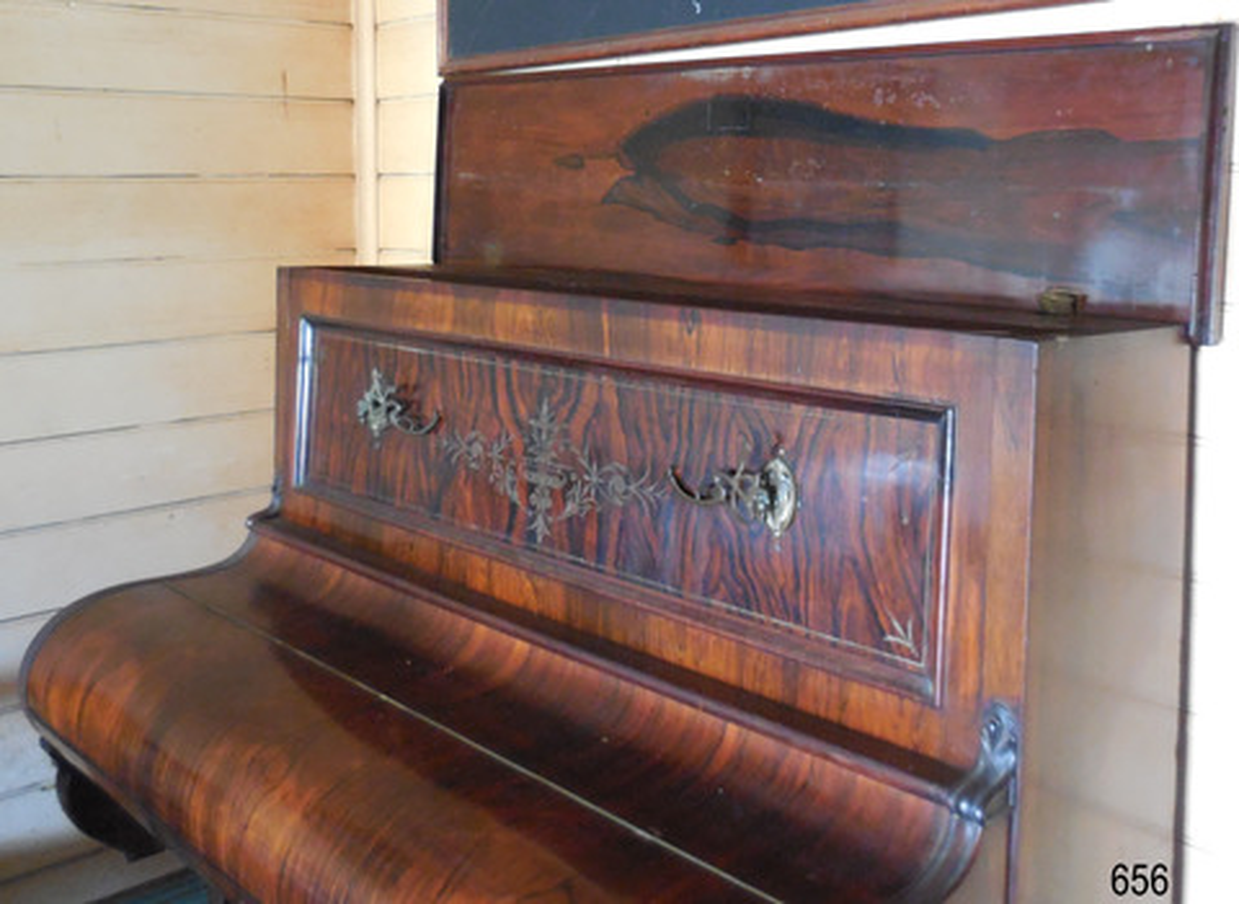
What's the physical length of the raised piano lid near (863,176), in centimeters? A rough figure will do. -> 124 cm
